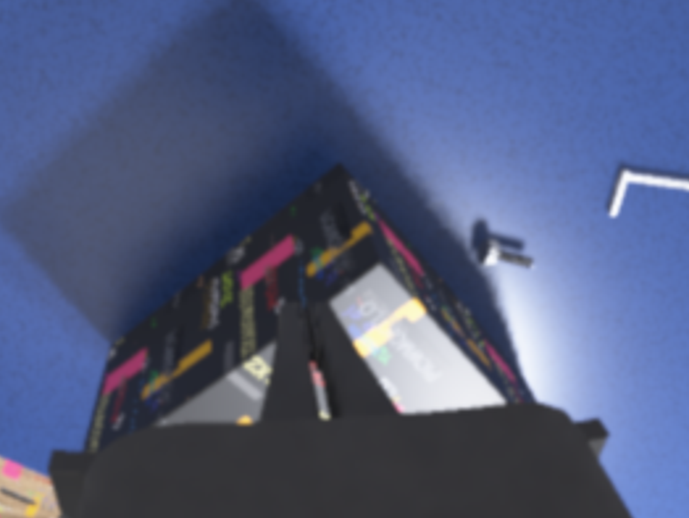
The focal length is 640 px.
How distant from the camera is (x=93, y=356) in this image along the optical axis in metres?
0.336

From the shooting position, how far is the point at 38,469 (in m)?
0.376

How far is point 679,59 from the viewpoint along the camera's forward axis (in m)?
0.303

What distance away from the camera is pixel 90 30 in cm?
25.2

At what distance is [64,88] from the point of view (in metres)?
0.263

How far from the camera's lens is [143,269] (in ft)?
1.030

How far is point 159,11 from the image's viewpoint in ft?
0.833

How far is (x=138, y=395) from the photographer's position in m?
0.268
